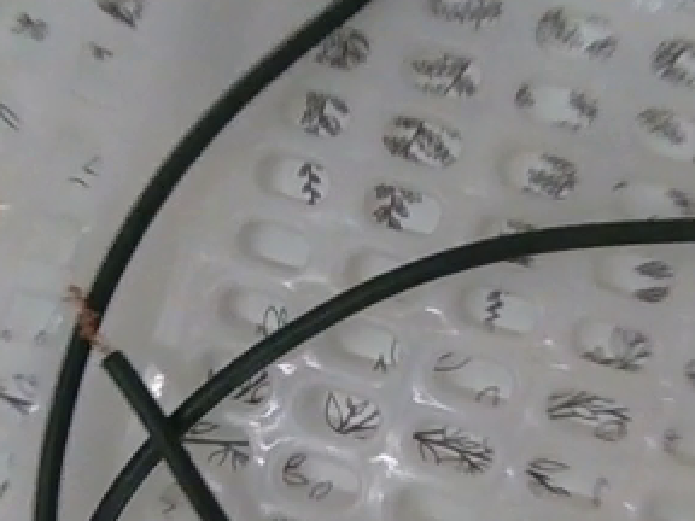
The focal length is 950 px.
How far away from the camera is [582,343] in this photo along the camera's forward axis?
121mm

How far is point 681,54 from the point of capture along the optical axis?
0.400ft

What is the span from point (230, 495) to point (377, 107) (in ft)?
0.185

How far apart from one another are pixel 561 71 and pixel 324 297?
43 mm

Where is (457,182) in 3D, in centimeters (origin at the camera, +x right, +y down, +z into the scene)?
(1.5, -1.0, 12.6)

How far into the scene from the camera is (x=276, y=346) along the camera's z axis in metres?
0.125

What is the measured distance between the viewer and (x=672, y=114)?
4.79 inches

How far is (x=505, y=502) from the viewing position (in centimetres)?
12.1

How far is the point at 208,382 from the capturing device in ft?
0.416

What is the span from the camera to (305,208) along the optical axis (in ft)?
0.425

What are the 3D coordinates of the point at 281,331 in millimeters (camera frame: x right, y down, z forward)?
(-9, 10, 126)

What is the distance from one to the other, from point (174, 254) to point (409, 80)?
3.9 cm

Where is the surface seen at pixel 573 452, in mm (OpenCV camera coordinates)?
(30, 25, 120)

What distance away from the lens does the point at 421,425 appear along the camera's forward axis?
12.4 centimetres

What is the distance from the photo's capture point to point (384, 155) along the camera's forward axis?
12.8 centimetres

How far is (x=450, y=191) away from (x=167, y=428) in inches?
1.93

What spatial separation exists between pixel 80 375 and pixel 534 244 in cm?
6.1
